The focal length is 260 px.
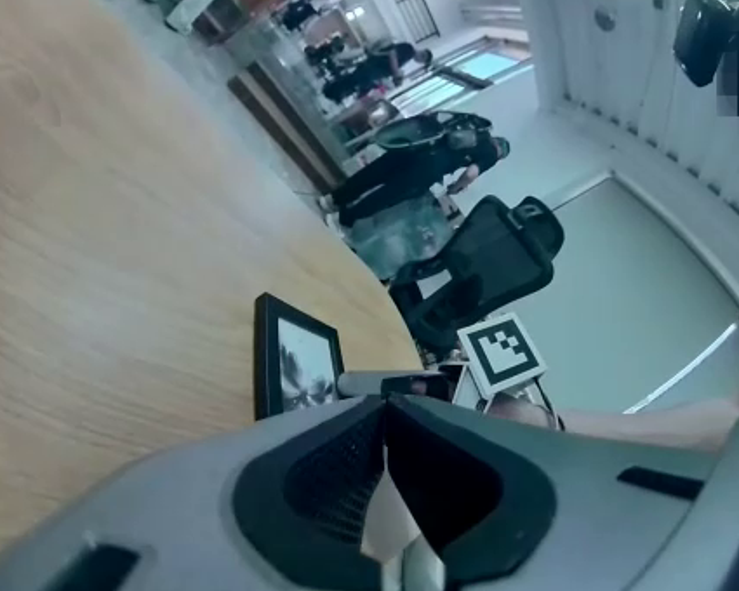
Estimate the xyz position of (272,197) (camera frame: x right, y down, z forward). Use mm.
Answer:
(-135, -133, 332)

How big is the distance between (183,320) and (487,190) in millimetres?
2795

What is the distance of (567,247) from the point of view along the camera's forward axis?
6.216 ft

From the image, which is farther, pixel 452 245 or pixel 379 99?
pixel 379 99

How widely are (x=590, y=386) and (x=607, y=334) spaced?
0.402 m

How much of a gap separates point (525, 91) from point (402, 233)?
112.96 inches

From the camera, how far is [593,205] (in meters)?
1.847

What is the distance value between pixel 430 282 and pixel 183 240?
42.12 inches

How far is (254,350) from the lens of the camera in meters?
0.209

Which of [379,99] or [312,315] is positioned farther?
[379,99]

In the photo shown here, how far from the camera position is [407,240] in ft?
6.383

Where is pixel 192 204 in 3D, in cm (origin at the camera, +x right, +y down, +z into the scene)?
(-15.8, -7.7, 19.8)

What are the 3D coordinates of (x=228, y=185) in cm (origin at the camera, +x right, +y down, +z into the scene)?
(-15.7, -11.9, 25.4)

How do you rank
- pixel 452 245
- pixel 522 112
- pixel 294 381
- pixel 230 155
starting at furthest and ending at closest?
pixel 522 112 > pixel 452 245 > pixel 230 155 > pixel 294 381

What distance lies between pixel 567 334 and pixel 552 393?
1.490ft

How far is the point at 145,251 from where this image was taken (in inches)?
5.71

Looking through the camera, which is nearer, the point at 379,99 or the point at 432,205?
the point at 432,205

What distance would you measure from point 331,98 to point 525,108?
2.434 metres

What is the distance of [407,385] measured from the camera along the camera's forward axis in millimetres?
235

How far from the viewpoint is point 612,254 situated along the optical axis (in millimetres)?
1658

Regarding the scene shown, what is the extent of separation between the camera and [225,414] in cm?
16.0

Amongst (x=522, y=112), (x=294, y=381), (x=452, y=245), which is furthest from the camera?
(x=522, y=112)

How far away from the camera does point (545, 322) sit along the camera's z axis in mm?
1829
